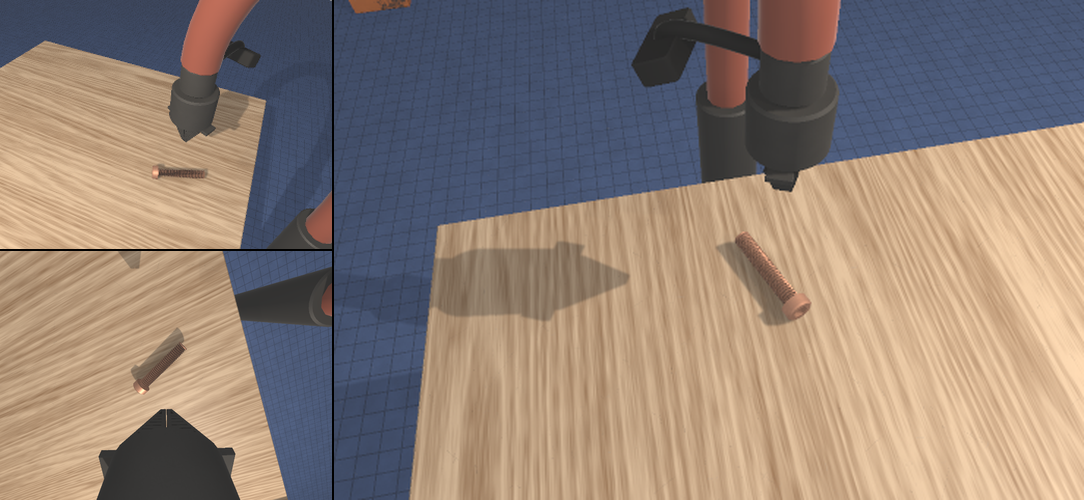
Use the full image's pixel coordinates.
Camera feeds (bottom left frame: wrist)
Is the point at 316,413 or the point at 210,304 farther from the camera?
the point at 316,413

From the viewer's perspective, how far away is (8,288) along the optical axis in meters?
0.243

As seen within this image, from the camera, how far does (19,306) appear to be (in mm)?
253

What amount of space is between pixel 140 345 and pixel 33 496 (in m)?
0.571

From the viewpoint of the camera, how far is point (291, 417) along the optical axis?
1.282 meters

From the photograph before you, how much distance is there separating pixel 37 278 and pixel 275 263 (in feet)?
3.822

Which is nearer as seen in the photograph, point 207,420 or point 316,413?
point 207,420

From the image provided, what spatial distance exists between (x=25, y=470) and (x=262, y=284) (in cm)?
136.0

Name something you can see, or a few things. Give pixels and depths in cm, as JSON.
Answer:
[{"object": "bolt", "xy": [158, 369], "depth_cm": 27.1}]

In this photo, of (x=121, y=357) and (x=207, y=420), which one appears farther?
(x=207, y=420)

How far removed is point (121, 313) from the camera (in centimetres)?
25.7

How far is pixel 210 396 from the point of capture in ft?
1.044

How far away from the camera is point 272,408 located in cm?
125.0

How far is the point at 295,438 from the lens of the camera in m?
1.371

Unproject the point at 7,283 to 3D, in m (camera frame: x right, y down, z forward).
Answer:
(-0.254, -0.148, 0.240)

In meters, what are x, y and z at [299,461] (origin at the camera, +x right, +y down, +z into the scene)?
(1.317, 0.850, 1.482)

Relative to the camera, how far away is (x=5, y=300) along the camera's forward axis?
0.249m

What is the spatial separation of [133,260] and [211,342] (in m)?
0.182
